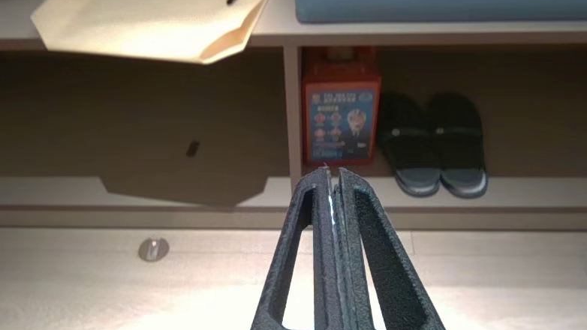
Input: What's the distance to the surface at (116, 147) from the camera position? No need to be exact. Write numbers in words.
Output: One hundred three centimetres
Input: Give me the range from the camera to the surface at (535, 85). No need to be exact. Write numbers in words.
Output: One hundred twelve centimetres
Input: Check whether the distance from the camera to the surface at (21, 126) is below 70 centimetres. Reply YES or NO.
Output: NO
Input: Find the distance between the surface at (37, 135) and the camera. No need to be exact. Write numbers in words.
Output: One hundred six centimetres
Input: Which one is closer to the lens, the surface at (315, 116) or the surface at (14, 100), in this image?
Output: The surface at (315, 116)
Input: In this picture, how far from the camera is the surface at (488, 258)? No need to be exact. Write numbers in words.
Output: Ninety centimetres
